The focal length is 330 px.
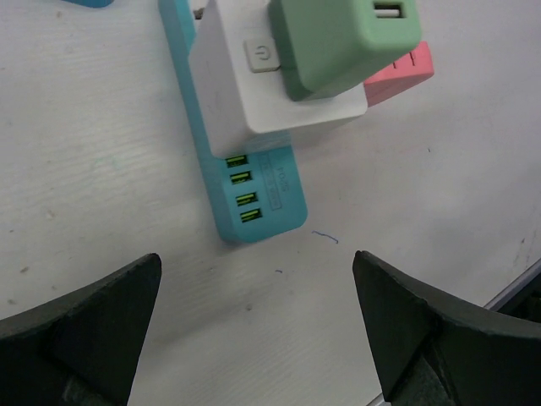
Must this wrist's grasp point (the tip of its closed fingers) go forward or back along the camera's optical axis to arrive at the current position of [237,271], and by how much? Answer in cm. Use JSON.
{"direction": "forward", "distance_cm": 6.1}

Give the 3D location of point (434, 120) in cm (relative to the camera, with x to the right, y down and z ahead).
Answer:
(14.5, -7.8, 30.0)

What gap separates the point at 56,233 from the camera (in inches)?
6.57

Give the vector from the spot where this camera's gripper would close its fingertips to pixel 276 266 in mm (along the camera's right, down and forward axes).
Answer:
(9, 16, 73)

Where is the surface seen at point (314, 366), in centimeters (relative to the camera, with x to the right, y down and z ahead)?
(2.7, 11.3, 23.1)

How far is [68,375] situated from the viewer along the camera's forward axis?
0.080 m

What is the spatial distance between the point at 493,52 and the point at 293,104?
0.341 metres

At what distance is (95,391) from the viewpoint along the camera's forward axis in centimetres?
9.3

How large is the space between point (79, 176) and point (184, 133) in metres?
0.062

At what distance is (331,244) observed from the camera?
0.242 meters

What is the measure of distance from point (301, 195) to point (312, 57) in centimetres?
10.0

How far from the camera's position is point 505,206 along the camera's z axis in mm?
344

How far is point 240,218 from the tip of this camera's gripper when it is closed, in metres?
0.038

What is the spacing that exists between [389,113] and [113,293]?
0.817 ft

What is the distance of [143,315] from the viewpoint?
0.127m

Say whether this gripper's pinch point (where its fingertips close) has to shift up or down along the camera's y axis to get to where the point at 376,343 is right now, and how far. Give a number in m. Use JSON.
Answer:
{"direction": "down", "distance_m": 0.026}

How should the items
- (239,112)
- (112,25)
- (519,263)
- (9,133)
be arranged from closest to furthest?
1. (239,112)
2. (9,133)
3. (112,25)
4. (519,263)

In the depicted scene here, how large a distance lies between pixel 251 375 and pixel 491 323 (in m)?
0.173

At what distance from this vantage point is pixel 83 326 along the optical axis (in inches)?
3.41

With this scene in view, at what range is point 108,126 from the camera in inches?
7.10

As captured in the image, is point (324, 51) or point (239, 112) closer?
point (324, 51)

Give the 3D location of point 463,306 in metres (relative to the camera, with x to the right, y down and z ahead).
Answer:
(0.050, 0.027, 0.086)

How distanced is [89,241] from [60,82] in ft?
0.279

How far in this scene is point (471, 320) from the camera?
0.075 metres

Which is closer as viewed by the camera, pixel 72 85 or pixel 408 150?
pixel 72 85

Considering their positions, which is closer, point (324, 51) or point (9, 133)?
point (324, 51)

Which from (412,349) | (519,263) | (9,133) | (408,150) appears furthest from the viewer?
(519,263)
